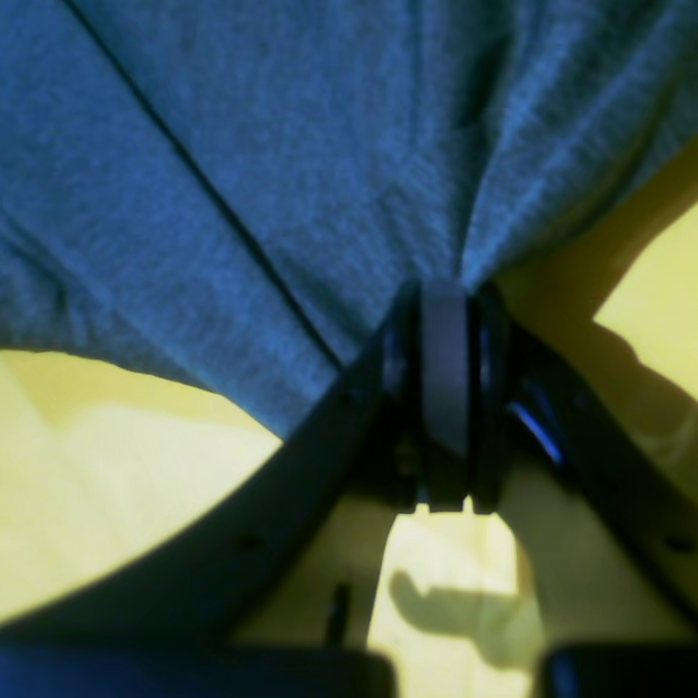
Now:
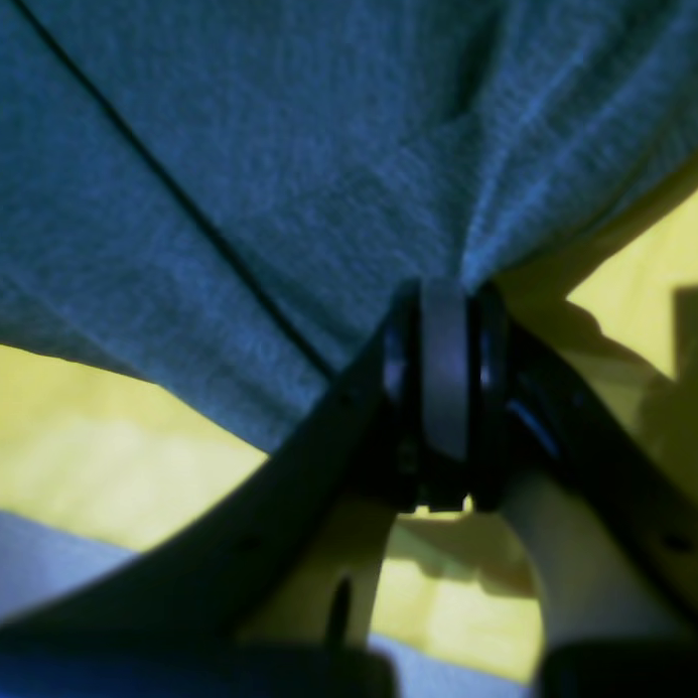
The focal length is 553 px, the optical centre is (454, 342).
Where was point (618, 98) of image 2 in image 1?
moved
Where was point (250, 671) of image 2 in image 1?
on the gripper
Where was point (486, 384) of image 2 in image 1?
on the gripper
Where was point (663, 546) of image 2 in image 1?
on the gripper
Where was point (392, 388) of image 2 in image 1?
on the gripper
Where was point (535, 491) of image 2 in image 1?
on the gripper
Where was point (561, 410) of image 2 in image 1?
on the gripper
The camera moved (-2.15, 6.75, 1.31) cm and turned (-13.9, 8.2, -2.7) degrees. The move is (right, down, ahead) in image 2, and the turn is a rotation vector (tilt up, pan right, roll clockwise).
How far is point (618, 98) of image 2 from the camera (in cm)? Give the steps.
In image 1: it moved, so can't triangulate
Depth ≈ 10.8 cm
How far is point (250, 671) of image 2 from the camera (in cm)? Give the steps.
In image 1: it moves with the camera, so can't triangulate
Depth ≈ 3.7 cm
